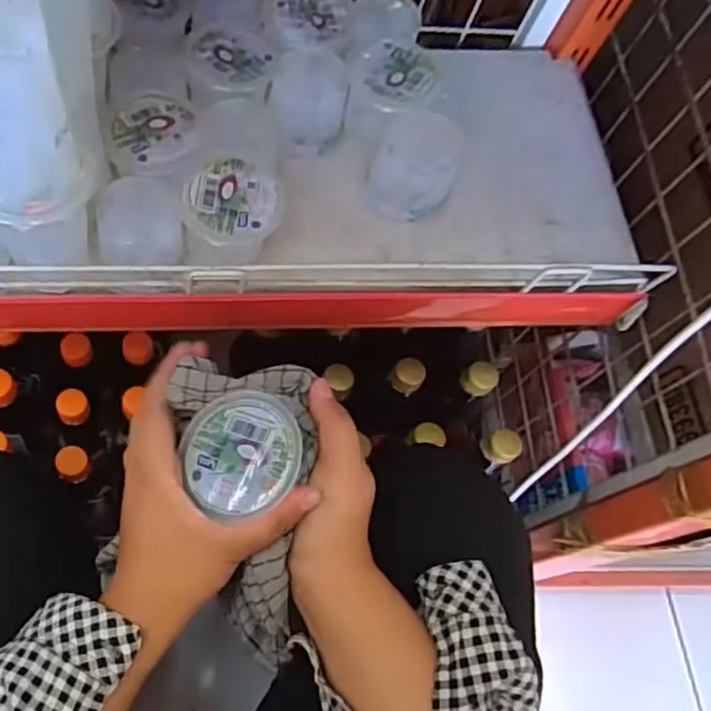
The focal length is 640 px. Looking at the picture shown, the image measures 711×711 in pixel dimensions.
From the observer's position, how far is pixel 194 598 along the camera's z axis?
32.1 cm

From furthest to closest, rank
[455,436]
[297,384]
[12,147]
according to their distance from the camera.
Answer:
[455,436] → [297,384] → [12,147]

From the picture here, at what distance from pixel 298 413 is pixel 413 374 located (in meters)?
0.293

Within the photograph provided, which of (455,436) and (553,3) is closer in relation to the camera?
(553,3)

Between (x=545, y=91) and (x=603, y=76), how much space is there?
10.1cm

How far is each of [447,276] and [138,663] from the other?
1.071ft

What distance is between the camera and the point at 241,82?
0.480 m

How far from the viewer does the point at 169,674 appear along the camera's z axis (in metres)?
0.972

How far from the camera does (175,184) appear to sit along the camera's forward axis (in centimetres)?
42.7

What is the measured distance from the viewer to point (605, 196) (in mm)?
576

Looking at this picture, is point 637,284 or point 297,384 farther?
point 637,284

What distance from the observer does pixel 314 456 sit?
1.170 feet

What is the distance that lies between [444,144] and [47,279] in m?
0.293

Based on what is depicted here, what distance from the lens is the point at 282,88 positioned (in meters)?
0.506

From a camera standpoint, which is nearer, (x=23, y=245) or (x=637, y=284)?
(x=23, y=245)

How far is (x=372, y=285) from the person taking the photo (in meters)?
0.477

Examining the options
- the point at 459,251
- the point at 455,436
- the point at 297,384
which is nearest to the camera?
the point at 297,384

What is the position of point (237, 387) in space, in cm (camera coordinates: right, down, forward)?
(-6.9, 1.9, 35.6)

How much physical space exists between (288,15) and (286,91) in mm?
63

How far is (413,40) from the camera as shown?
21.28 inches

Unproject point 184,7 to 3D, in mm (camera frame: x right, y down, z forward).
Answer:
(-135, -259, 505)

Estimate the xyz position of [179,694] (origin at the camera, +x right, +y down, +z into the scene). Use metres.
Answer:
(-0.289, 0.563, 0.969)

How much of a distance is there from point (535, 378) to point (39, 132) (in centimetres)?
59.1
